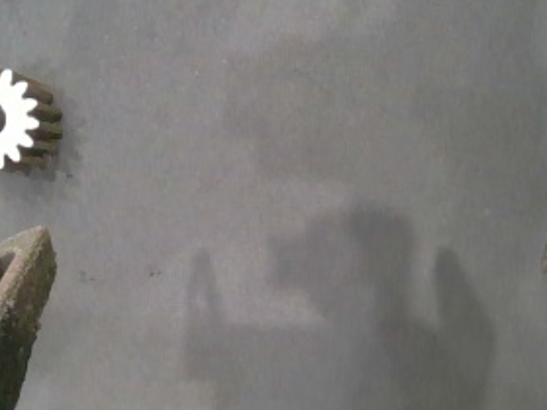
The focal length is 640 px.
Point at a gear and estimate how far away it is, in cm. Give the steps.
Location: (2, 120)
Opposite edges: (2, 71), (2, 167)
Span in the image = 167 − 71 = 96 px
Actual span ≈ 3.9 cm
Depth = focal length × actual span ÷ span in the image = 640 × 3.9 ÷ 96 = 26.0 cm
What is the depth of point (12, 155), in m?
0.261
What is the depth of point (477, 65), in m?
0.254
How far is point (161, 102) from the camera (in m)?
0.274
